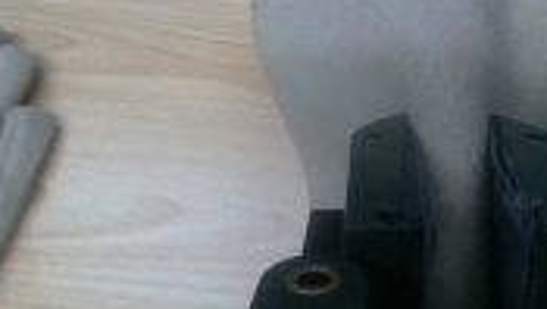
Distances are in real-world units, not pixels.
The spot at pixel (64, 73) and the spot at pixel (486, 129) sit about 203 millimeters from each other.
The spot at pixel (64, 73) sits 267 millimeters from the camera.
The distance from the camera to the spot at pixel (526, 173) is 82 millimeters.
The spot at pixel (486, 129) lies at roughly 96 millimeters from the camera.
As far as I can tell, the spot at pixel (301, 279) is 72 millimeters from the camera.
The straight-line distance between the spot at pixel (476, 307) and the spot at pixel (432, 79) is 33 millimeters.
